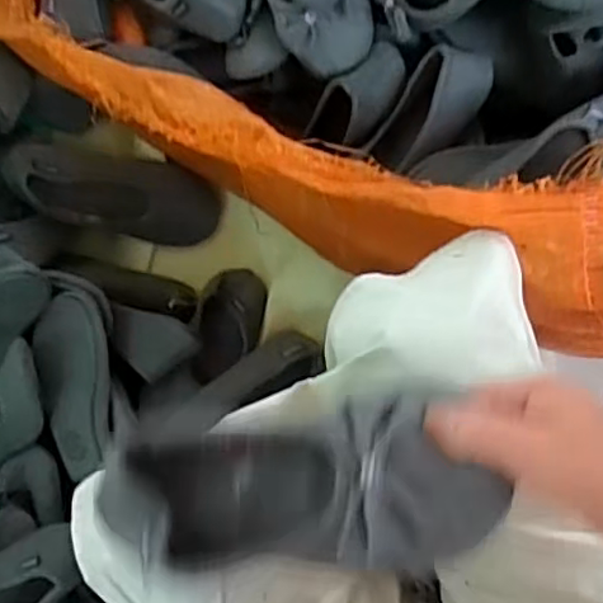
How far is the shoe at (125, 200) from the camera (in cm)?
89.3
